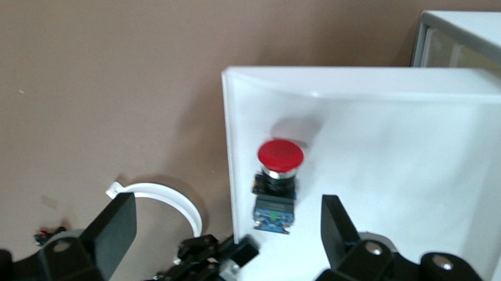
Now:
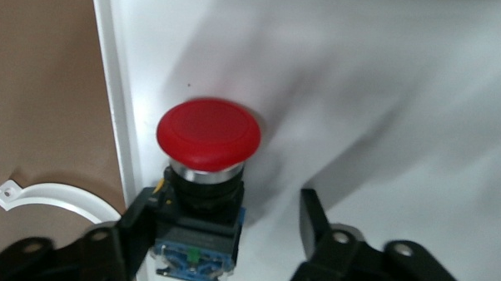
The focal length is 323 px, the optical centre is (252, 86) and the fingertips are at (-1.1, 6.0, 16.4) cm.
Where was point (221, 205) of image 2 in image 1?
[287, 189]
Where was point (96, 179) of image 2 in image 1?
[177, 181]
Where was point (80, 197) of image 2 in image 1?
[165, 191]
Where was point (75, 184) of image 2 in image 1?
[161, 183]
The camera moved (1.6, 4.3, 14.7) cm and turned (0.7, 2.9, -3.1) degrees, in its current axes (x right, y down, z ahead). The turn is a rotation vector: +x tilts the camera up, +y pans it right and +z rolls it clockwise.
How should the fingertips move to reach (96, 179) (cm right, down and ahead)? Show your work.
In image 1: (177, 181)
Lens distortion: small
With the camera's turn undone = (177, 181) rotated by (-0.7, -2.9, 3.1) degrees = (154, 182)
Disparity in x = 154 - 96 = 58 px
Pixels from centre = 154 - 252 = -98 px
Depth = (focal length × move right - pixels from centre × move ahead) / disparity = (323 × 1.6 - (-98) × 14.7) / 58 = (516.8 - (-1440.6)) / 58 = 1957.4 / 58 = 33.7 cm
Right of the camera ≈ -16.5 cm
Down from the camera ≈ 9.9 cm
From the fingertips = (right, down, depth) - fingertips = (-16.5, 9.9, 33.7) - (-1.1, 6.0, 16.4) = (-15.4, 3.9, 17.3) cm
Between the fingers? no
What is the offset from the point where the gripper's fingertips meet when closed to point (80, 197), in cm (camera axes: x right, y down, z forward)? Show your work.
In image 1: (165, 191)
Lens distortion: small
With the camera's turn undone = (165, 191) rotated by (-0.7, -2.9, 3.1) degrees = (141, 192)
Disparity in x = 141 - 80 = 61 px
Pixels from centre = 141 - 252 = -111 px
Depth = (focal length × move right - pixels from centre × move ahead) / disparity = (323 × 1.6 - (-111) × 14.7) / 61 = (516.8 - (-1631.7)) / 61 = 2148.5 / 61 = 35.2 cm
Right of the camera ≈ -19.0 cm
Down from the camera ≈ 12.3 cm
From the fingertips = (right, down, depth) - fingertips = (-19.0, 12.3, 35.2) - (-1.1, 6.0, 16.4) = (-17.9, 6.3, 18.8) cm
Between the fingers? no
